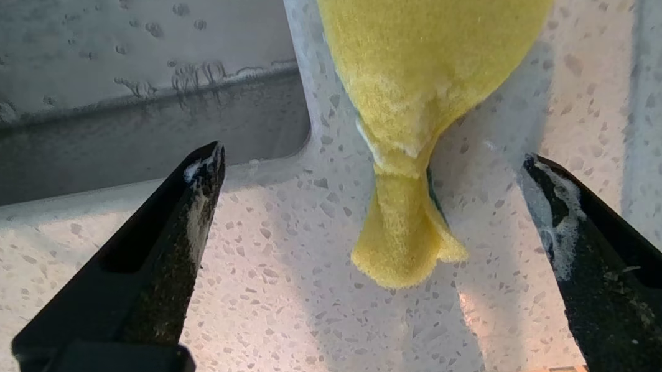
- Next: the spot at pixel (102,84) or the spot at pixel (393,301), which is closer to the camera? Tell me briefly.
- The spot at pixel (393,301), it seems.
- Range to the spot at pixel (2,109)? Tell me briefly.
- Close to 13.9 inches.
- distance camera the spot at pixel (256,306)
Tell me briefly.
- About 6.2 inches.
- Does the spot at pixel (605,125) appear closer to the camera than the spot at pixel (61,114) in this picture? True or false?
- true
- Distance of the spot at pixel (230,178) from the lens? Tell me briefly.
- About 5.6 inches.
